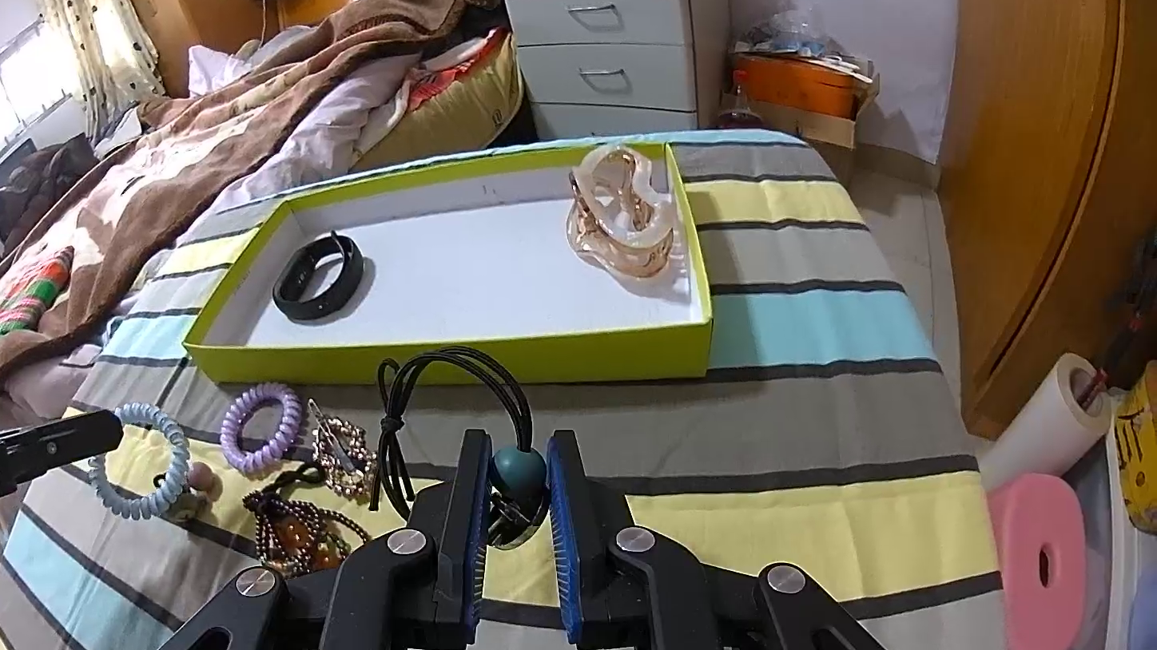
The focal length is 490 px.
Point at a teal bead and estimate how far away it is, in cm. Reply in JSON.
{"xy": [519, 469], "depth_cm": 11.4}
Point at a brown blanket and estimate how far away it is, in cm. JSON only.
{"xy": [151, 188], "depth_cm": 71.0}
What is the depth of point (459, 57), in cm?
95.8
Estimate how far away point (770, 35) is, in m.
0.94
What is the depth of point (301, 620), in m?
0.06
